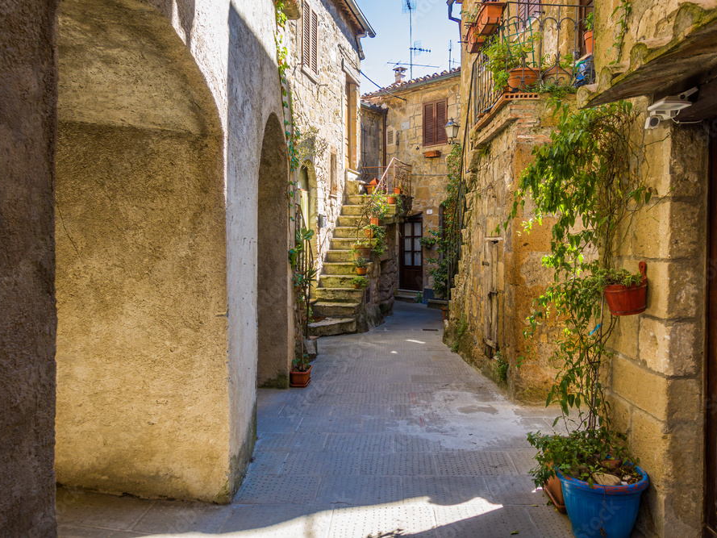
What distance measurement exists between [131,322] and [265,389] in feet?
9.10

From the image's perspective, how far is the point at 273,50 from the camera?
469 cm

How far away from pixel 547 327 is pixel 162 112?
4104mm

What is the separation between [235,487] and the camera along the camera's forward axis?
129 inches

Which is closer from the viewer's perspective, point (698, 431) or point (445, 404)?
point (698, 431)

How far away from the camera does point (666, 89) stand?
94.9 inches

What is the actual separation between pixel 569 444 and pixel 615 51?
89.8 inches

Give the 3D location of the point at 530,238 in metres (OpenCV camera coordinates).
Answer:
(1.80, -0.32, 5.12)

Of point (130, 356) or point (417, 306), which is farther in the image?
point (417, 306)

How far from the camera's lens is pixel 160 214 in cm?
315

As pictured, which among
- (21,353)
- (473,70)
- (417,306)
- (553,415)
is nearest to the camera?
(21,353)

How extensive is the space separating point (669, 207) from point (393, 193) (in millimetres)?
10592

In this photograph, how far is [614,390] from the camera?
2972 mm

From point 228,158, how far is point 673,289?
264 cm

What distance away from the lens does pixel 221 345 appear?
3125 millimetres

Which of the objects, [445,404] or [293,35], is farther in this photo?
[293,35]

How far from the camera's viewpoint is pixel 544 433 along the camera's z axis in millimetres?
4221

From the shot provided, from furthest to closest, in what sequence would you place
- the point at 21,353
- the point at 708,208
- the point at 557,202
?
1. the point at 557,202
2. the point at 708,208
3. the point at 21,353

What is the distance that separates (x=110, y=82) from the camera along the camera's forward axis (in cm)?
264

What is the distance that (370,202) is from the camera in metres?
11.3

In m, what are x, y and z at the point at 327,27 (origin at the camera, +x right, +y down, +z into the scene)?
(-0.66, -5.28, 10.82)

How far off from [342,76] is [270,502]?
35.4 ft

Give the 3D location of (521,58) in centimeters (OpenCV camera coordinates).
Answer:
(176, -227, 527)
